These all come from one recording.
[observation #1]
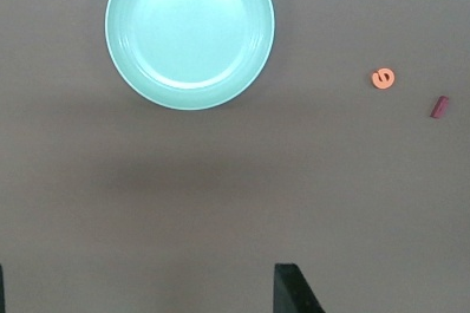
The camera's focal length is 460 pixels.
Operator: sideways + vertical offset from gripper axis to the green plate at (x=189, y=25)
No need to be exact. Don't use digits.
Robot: right by three centimetres, up by twelve centimetres
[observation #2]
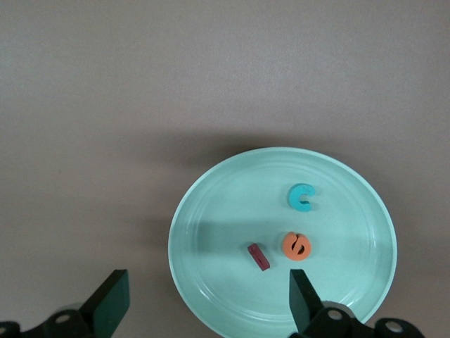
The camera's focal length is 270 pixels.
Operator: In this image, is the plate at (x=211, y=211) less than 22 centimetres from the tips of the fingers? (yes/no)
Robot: yes
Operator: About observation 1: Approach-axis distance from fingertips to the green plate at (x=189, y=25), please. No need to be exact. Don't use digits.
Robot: forty centimetres
